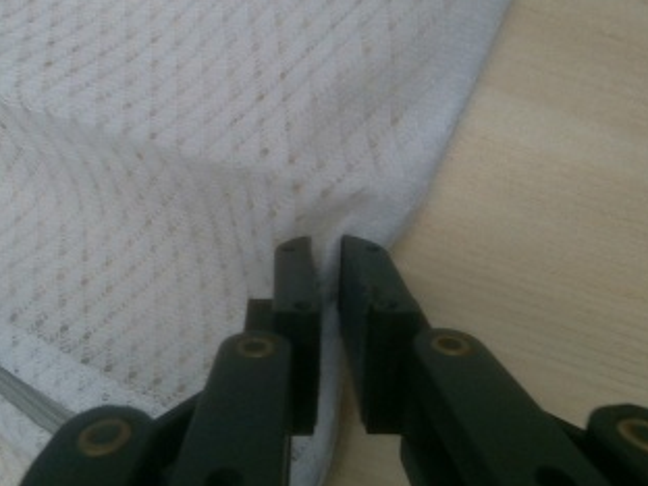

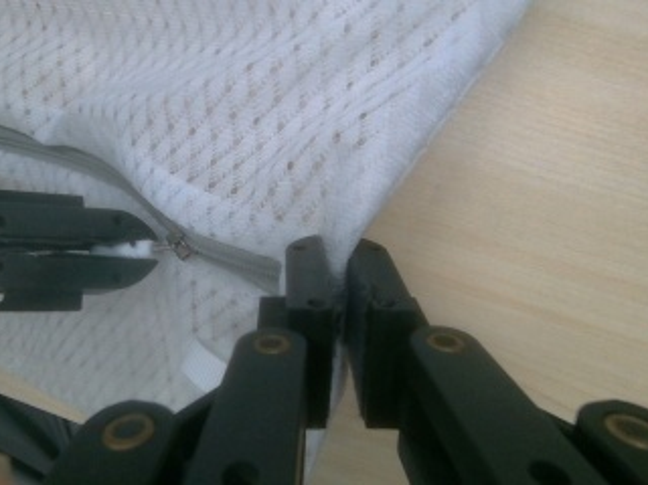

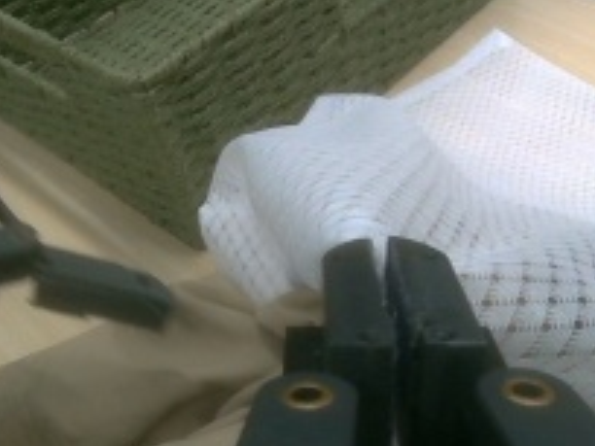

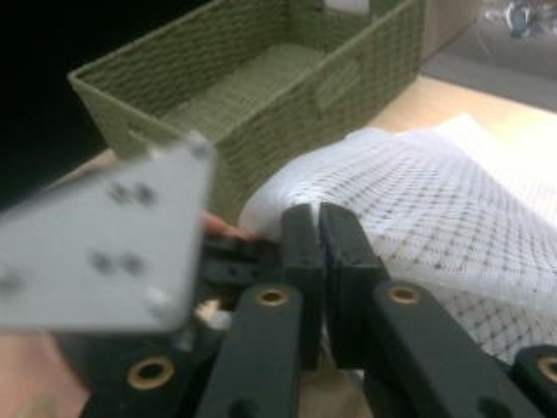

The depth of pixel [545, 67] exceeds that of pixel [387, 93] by 1153 mm.
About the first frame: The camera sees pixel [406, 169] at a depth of 111 mm.
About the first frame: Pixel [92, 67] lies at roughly 119 mm from the camera.
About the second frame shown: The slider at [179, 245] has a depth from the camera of 164 mm.
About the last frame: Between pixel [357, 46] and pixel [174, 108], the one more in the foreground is pixel [357, 46].
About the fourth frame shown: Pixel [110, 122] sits 439 mm from the camera.
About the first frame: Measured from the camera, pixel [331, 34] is 117 mm away.
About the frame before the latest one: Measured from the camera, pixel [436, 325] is 77 mm away.
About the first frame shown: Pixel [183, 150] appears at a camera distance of 118 mm.
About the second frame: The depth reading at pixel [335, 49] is 152 mm.
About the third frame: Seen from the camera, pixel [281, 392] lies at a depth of 69 mm.
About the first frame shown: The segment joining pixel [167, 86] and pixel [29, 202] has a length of 46 mm.
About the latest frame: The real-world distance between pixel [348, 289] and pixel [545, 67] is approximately 2057 mm.
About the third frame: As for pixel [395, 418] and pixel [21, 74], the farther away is pixel [21, 74].
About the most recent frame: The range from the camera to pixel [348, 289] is 77 mm.
